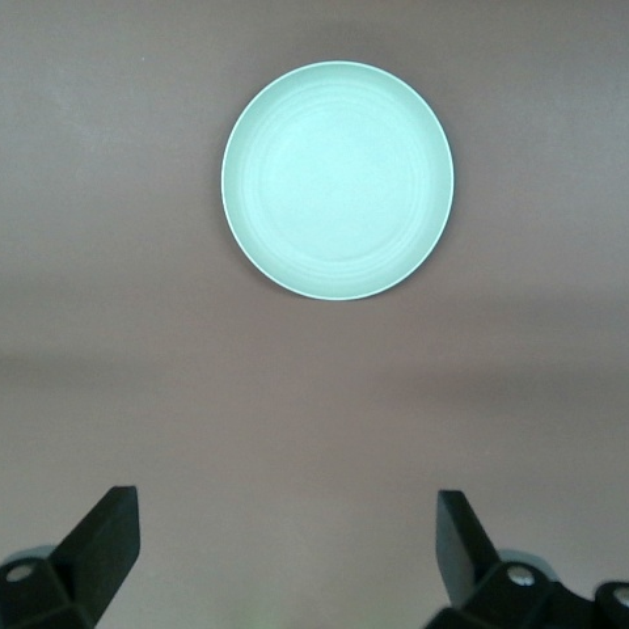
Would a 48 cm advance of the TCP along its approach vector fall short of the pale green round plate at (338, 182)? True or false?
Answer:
false
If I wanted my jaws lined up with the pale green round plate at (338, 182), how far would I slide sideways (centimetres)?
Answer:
right: 2.7 cm
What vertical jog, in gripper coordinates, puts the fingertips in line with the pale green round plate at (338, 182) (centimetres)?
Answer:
up: 15.3 cm
